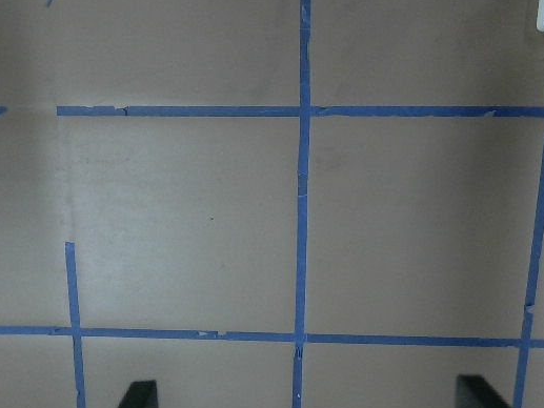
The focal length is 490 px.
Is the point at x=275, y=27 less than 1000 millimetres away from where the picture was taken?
Yes.
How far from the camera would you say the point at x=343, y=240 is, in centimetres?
The camera is separated from the point at x=343, y=240 by 51 centimetres.
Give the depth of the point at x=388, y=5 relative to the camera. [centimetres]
The camera is separated from the point at x=388, y=5 by 46 centimetres.
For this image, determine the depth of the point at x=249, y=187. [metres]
The camera sees the point at x=249, y=187 at a depth of 0.50 metres.
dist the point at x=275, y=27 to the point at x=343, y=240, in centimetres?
The distance separating the point at x=275, y=27 and the point at x=343, y=240 is roughly 22 centimetres.
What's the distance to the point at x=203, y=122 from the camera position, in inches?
In camera coordinates, the point at x=203, y=122 has a depth of 19 inches.
